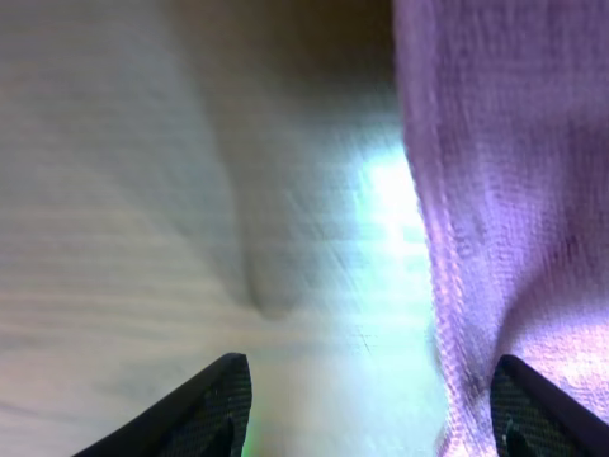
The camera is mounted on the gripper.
Measured from the fingertips in the gripper frame, the lavender cloth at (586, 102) lies 3 centimeters to the right, 6 centimeters up and 1 centimeter back.
